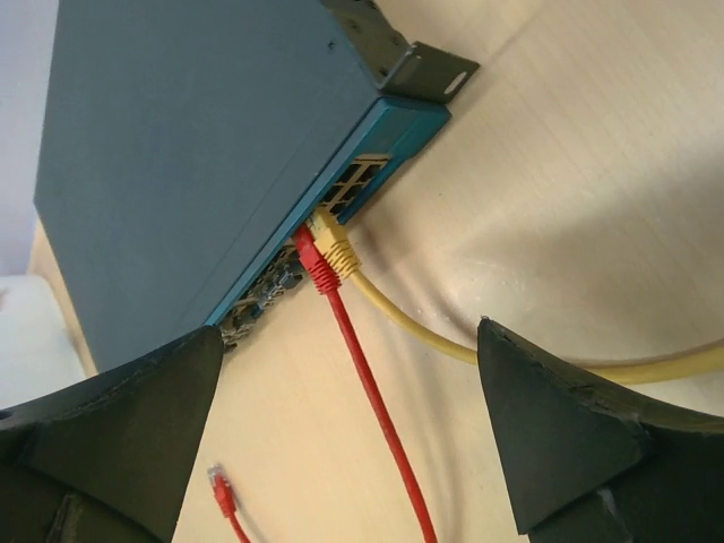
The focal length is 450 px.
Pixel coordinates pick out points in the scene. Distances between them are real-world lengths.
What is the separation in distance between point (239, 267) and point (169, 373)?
13.1cm

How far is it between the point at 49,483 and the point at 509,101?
0.554 feet

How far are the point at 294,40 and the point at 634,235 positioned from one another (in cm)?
14.2

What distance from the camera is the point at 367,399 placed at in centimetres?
24.4

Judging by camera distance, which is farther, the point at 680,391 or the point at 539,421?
the point at 680,391

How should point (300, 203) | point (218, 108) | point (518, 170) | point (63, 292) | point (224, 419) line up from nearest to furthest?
point (518, 170)
point (300, 203)
point (218, 108)
point (224, 419)
point (63, 292)

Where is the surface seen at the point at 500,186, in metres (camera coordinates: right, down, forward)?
(0.052, -0.034, 0.172)

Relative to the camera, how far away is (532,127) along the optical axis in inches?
6.27

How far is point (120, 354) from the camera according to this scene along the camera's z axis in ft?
1.316

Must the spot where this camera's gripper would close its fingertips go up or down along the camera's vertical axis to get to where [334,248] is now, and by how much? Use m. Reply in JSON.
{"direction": "up", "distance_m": 0.031}

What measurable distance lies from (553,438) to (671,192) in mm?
92

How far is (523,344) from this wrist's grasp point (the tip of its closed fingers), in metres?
0.057

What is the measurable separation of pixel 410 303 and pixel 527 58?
0.369ft

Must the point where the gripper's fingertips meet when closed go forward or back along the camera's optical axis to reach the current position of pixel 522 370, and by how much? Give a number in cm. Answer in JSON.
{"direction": "back", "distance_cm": 4.4}

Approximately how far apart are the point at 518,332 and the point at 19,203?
30.79 inches

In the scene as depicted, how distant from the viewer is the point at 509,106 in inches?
6.43

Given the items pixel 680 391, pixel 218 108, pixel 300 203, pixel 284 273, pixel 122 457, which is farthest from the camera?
pixel 284 273

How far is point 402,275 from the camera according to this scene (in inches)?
8.41

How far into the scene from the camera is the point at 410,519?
235 mm

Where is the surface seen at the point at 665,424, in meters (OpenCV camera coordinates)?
(0.043, 0.021, 0.062)

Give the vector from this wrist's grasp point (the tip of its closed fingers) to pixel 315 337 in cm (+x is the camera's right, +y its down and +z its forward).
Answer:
(-2.4, 1.8, 11.9)

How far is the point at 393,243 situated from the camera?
0.703 ft

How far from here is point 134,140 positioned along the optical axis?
299 millimetres

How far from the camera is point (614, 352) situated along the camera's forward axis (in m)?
0.153

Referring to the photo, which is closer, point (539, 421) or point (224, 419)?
point (539, 421)

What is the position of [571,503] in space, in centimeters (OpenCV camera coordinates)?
(3.8, 4.2, 8.1)
